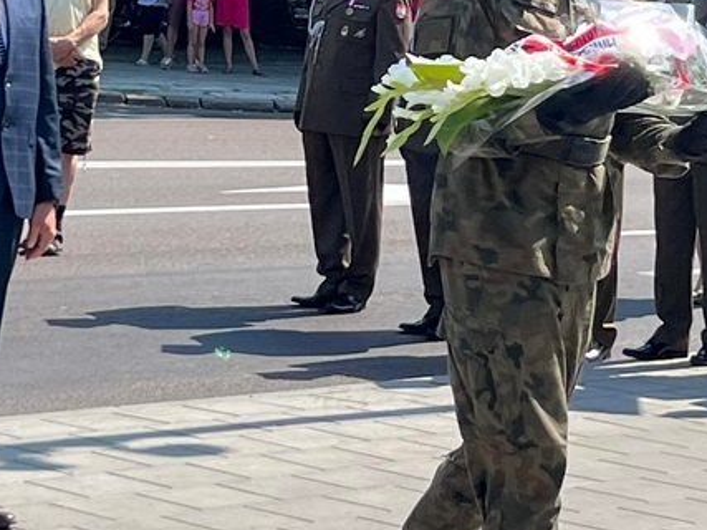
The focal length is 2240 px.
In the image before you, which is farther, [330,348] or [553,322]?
[330,348]

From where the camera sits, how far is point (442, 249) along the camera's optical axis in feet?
17.7

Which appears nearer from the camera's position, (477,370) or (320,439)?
(477,370)

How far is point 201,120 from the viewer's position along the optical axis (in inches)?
991

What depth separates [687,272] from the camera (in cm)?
1120

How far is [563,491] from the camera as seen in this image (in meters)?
7.82

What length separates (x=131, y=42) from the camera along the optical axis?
121 ft

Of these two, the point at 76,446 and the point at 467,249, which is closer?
the point at 467,249

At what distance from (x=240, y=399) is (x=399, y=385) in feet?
2.94

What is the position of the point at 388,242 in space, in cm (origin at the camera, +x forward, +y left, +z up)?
(1548, -24, 15)

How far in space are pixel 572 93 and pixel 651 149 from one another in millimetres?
447

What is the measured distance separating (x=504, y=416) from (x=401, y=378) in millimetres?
5051

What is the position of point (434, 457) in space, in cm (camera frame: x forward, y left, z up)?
(838, -30, -72)

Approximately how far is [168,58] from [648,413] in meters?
23.1

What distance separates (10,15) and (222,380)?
10.9 feet

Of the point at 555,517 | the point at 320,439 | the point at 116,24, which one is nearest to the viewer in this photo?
the point at 555,517

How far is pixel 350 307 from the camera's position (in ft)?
40.6

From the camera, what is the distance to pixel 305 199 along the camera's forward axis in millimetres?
17640

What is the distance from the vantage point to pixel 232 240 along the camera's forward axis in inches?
590

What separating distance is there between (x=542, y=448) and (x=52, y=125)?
2650 mm

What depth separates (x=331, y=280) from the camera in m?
12.4

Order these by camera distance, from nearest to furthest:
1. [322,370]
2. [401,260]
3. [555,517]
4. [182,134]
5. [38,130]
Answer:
[555,517] < [38,130] < [322,370] < [401,260] < [182,134]

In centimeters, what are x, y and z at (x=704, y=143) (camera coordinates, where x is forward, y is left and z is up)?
(538, -85, 29)
